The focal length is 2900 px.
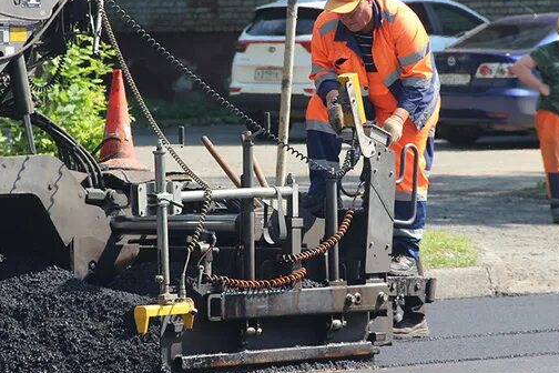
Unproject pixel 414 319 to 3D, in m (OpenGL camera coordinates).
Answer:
(0.65, -0.64, -13.95)

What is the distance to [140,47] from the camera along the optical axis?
44678 millimetres

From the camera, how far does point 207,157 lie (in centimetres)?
2804

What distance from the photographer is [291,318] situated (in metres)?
12.3

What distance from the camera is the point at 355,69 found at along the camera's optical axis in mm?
14438

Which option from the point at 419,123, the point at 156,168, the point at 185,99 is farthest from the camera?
the point at 185,99

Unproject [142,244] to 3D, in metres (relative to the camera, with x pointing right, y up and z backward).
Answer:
(-0.60, -0.26, -12.77)

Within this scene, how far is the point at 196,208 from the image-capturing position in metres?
13.3

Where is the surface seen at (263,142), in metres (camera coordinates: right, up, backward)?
(-0.18, 0.50, -32.93)

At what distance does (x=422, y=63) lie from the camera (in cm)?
1431

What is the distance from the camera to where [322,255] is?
1265 cm

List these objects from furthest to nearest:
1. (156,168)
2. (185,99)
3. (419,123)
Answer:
(185,99), (419,123), (156,168)

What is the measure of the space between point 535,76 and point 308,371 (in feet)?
34.1

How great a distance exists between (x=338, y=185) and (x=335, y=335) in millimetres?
688

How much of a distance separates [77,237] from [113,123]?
3.13 meters

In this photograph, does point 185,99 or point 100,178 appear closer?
point 100,178

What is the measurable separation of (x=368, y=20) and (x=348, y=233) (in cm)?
167

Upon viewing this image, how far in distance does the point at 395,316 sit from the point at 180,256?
1592mm

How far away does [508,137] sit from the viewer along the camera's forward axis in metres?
34.6

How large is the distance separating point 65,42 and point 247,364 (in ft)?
5.84

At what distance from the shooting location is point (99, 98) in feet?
68.6

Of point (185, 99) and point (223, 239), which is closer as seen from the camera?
point (223, 239)
